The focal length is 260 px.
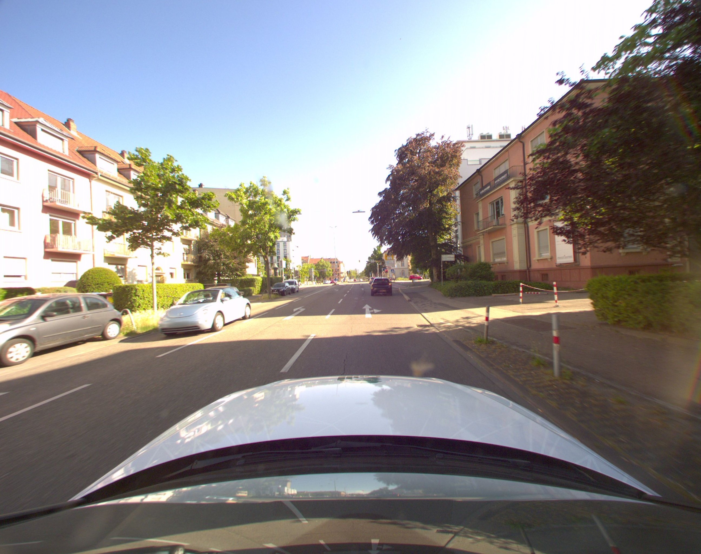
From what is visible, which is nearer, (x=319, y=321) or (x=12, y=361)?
(x=12, y=361)

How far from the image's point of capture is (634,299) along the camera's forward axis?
17.8 feet

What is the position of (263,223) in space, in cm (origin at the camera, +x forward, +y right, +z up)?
(2334, -816, 457)

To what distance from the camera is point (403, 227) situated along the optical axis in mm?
26029

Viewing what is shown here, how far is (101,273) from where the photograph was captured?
18.4 m

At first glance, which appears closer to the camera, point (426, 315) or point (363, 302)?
point (426, 315)

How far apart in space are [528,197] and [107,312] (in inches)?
505

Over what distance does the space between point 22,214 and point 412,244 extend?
30.9 meters

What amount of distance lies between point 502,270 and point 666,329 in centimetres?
1800

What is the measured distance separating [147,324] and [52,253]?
1445cm

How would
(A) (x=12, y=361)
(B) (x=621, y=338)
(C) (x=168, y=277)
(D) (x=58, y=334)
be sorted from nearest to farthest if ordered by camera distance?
(B) (x=621, y=338) < (A) (x=12, y=361) < (D) (x=58, y=334) < (C) (x=168, y=277)

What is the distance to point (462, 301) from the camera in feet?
46.2

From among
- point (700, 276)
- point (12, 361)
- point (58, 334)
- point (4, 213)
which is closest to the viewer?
point (700, 276)

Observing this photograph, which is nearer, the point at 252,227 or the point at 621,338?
the point at 621,338

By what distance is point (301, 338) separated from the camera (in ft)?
22.6

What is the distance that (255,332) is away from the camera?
776 cm

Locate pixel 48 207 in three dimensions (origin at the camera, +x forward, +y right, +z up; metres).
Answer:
(17.10, -20.03, 4.37)

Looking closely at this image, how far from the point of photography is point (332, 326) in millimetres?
8472

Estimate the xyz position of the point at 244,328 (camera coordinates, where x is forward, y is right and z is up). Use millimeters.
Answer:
(8838, -3750, -1763)

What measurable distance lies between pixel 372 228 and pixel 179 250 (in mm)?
22592

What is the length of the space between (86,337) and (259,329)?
15.4 feet

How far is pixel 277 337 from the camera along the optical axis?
275 inches

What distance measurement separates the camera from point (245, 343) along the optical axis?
648 cm
